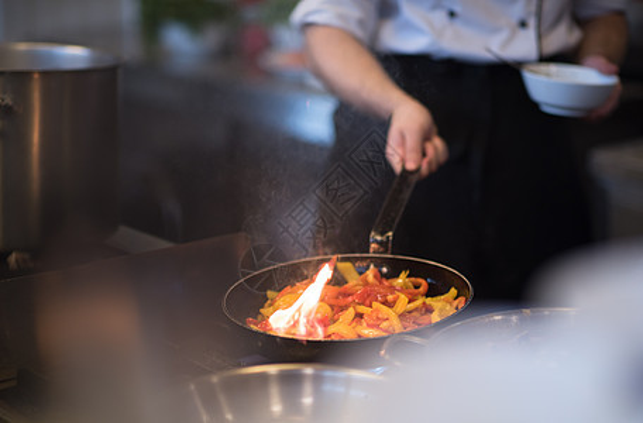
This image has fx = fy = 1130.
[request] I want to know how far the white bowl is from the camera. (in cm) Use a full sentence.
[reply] The distance between the camera and the white bowl comes out to 170 cm.
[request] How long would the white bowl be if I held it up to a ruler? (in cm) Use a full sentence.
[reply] From one end to the other, the white bowl is roughly 13 cm.
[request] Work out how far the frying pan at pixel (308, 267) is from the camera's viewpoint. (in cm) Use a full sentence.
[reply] The frying pan at pixel (308, 267) sits 129 cm from the camera.
